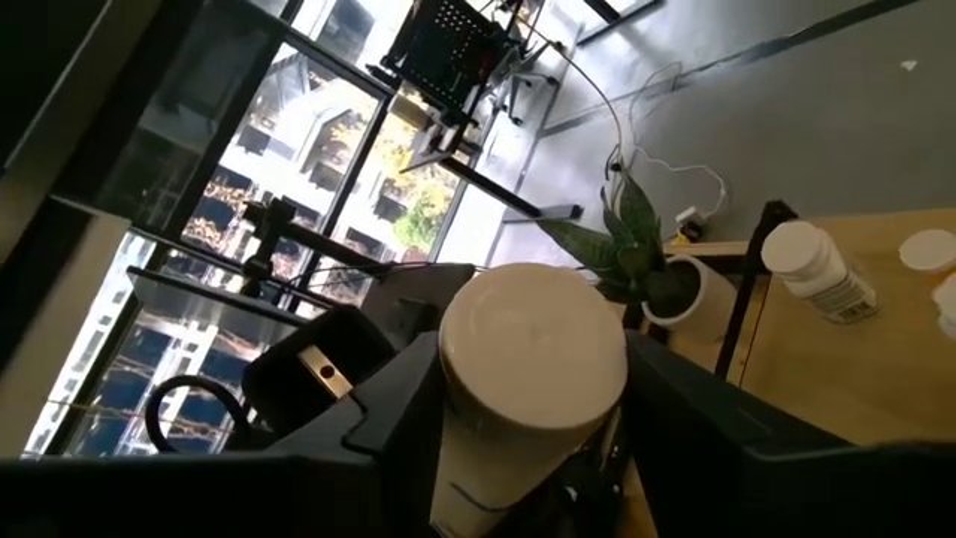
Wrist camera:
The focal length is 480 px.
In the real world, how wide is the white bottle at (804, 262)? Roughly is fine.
~38 mm
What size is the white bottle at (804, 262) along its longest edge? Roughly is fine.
~92 mm
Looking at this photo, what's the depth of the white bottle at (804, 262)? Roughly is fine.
~316 mm
